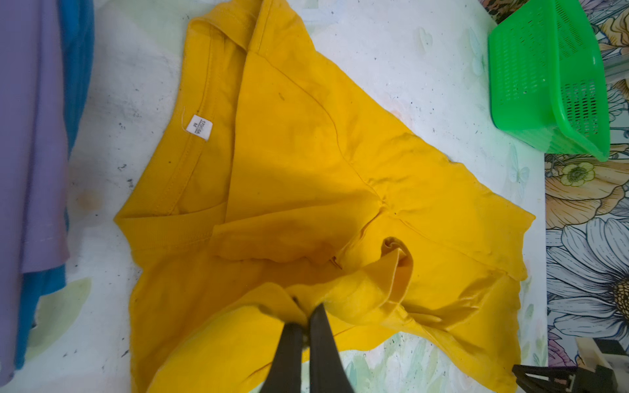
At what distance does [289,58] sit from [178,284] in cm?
19.0

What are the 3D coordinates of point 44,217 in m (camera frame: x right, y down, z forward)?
(-0.125, 0.013, 0.105)

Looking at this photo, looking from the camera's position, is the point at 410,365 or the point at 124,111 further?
the point at 410,365

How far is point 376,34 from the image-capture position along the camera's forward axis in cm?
28.3

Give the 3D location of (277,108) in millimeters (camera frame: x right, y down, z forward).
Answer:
(-26, -68, 200)

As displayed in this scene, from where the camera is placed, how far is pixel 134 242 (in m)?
0.142

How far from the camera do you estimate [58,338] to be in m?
0.130

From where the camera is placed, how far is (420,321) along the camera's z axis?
0.927 ft

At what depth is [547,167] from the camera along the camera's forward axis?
627 mm

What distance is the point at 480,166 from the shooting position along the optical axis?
39.8 cm

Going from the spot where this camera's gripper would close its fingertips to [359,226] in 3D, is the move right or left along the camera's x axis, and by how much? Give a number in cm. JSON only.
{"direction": "right", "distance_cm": 5.4}

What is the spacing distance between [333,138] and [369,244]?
0.388 feet

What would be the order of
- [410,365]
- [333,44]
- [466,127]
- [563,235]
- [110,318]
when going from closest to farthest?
[110,318]
[333,44]
[410,365]
[466,127]
[563,235]

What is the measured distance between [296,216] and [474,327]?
350mm

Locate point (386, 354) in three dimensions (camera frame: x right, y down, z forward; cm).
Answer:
(9.3, 18.0, 25.7)

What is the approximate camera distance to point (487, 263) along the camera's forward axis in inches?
14.55

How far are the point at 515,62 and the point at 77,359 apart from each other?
647 millimetres

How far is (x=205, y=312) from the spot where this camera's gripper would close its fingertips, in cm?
10.2

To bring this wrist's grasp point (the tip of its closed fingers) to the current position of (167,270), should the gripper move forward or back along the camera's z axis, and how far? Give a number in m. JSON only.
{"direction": "forward", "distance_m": 0.055}

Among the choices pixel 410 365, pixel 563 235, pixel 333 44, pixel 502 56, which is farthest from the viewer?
pixel 563 235

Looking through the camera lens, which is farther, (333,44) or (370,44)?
(370,44)

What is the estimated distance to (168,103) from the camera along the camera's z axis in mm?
166

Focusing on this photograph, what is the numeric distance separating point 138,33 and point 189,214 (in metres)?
0.127

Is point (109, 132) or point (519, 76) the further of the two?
point (519, 76)

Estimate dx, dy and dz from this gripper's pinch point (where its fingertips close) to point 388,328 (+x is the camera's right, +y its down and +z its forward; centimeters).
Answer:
(9.3, 9.6, 15.4)

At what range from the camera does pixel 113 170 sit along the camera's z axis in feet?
0.483

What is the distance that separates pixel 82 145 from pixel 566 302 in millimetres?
933
